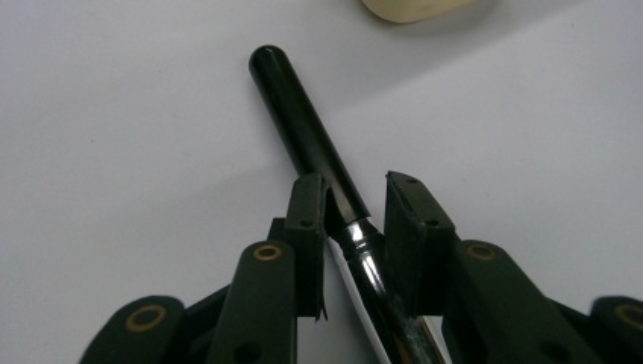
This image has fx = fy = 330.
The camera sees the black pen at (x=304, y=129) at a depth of 0.116 m.
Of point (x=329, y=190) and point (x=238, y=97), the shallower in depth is point (x=329, y=190).
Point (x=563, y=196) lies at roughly 0.128 m from the camera.
